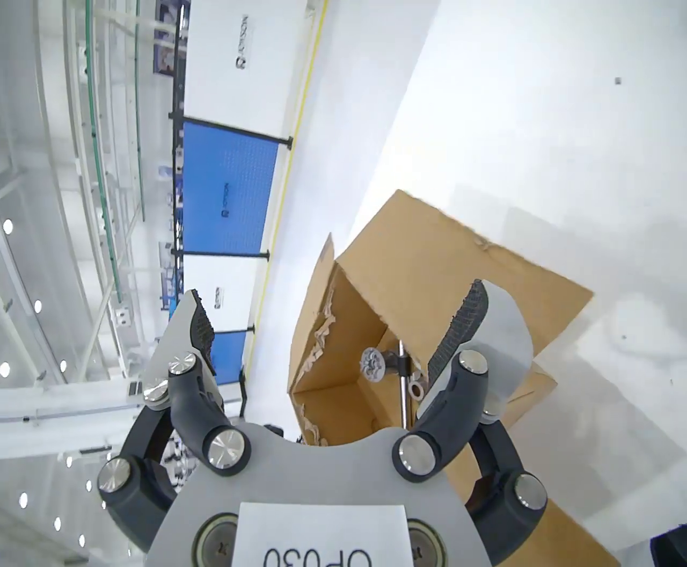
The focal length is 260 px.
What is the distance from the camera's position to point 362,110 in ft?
5.515

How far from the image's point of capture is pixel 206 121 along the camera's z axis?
2.388 m

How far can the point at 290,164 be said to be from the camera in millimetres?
2846

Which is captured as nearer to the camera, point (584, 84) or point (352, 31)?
point (584, 84)

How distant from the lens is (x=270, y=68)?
2.312 m

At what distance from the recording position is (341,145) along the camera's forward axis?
6.292ft

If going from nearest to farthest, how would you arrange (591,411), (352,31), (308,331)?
(591,411) < (308,331) < (352,31)

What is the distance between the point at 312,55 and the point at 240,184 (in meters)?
1.430

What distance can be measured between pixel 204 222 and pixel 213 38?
172.1cm

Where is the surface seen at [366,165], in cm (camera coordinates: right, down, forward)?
(23.4, -70.4, 168.1)

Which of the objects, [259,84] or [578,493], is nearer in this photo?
[578,493]

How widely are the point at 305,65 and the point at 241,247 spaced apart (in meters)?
2.086

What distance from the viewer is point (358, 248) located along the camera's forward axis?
330 mm

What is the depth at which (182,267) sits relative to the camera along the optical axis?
3155 millimetres

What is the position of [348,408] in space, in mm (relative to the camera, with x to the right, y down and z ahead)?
(36, 269, 501)

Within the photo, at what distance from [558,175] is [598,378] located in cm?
20.9

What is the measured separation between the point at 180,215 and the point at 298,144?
1484 mm

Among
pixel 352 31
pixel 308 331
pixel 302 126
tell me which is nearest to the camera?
pixel 308 331

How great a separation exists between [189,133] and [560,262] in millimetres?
2951

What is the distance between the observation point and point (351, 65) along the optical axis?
176.6 centimetres

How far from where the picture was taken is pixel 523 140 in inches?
11.19

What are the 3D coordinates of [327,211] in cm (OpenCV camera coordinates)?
(-2.8, -50.2, 214.9)

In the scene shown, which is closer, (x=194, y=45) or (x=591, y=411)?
(x=591, y=411)
